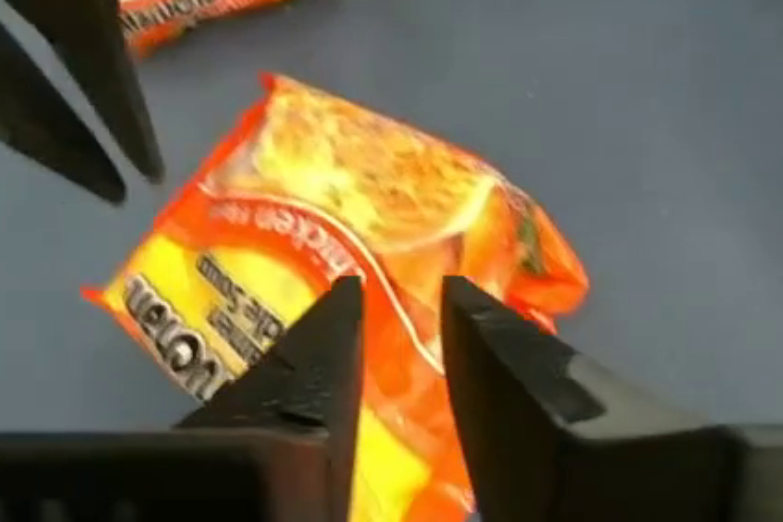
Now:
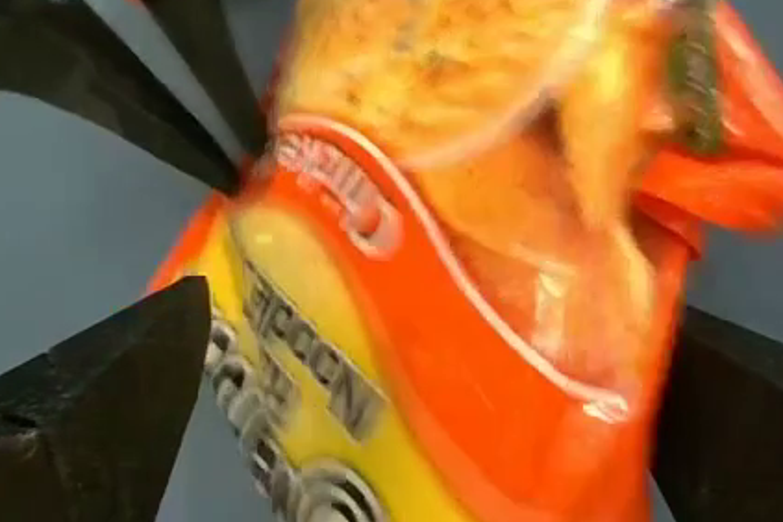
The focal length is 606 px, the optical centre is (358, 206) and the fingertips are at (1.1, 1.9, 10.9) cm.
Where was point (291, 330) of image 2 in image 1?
[255, 312]
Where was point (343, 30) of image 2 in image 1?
[322, 147]
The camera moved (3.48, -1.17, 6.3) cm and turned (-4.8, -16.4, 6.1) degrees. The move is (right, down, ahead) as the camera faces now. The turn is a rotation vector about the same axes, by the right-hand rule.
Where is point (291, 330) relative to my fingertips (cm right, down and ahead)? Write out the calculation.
Match in image 1: (255, 312)
Lens distortion: small
Corrected for the turn = (255, 312) rotated by (4.8, 16.4, -6.1) degrees = (439, 261)
Shift in x = 439 - 291 = 148 px
Pixels from centre = 439 - 358 = 81 px
Depth = (focal length * move right - pixels from centre * move ahead) / shift = (606 * 3.48 - 81 * 6.3) / 148 = (2108.88 - 510.3) / 148 = 1598.58 / 148 = 10.8 cm
Right of the camera = (x - centre x) * depth / focal length = (291 - 358) * 10.8 / 606 = -1.2 cm
Down from the camera = (y - centre y) * depth / focal length = (330 - 206) * 10.8 / 606 = 2.2 cm
Offset = (right, down, depth) - fingertips = (-1.2, 2.2, 10.8) - (1.1, 1.9, 10.9) = (-2.3, 0.3, -0.1) cm
If I closed now, would that point be between the fingertips? maybe
